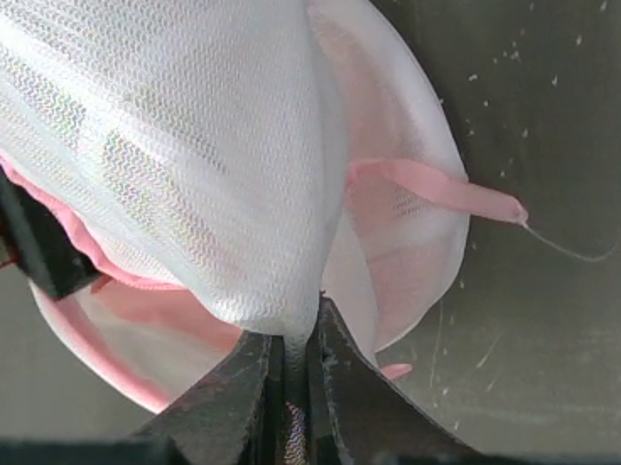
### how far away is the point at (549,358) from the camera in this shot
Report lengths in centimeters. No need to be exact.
24 centimeters

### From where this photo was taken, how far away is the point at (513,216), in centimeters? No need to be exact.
24 centimeters

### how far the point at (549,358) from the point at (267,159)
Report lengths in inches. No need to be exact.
7 inches

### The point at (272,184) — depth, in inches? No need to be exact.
5 inches

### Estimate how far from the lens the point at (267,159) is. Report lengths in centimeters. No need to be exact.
11 centimeters

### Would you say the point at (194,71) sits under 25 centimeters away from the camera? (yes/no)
yes

